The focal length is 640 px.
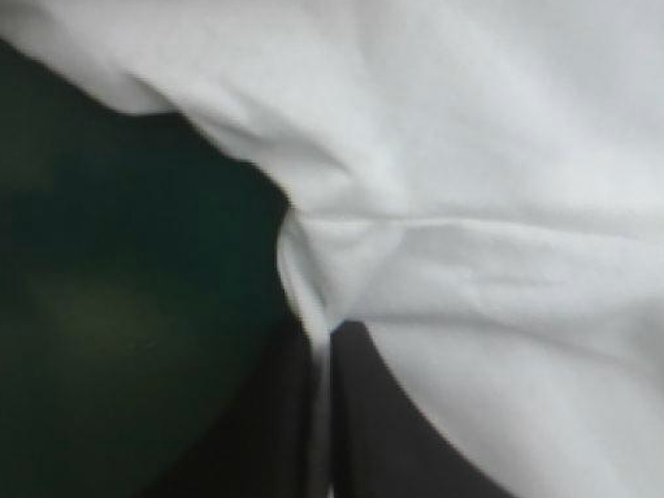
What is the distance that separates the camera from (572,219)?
11.5 centimetres

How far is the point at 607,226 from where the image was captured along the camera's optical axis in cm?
11.6

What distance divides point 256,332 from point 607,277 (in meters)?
0.06

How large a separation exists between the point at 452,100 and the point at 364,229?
2.6 cm

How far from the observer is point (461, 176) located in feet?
0.36

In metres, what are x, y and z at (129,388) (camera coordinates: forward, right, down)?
(0.120, -0.037, 0.025)

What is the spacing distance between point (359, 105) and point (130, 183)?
40 millimetres

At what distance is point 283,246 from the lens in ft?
0.37

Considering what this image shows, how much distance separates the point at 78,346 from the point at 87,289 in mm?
11

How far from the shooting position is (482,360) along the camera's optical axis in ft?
0.41

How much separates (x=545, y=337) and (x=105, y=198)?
8.3cm

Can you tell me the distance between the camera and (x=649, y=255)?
119 millimetres

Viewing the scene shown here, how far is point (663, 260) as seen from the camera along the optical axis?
119 millimetres

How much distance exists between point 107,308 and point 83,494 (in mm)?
39

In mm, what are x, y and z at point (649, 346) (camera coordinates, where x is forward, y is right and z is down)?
(127, 60, 18)

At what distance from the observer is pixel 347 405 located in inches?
3.53

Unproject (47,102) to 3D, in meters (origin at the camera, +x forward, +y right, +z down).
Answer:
(0.101, -0.045, -0.023)

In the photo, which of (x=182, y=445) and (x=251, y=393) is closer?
(x=251, y=393)

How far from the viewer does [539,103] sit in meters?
0.11
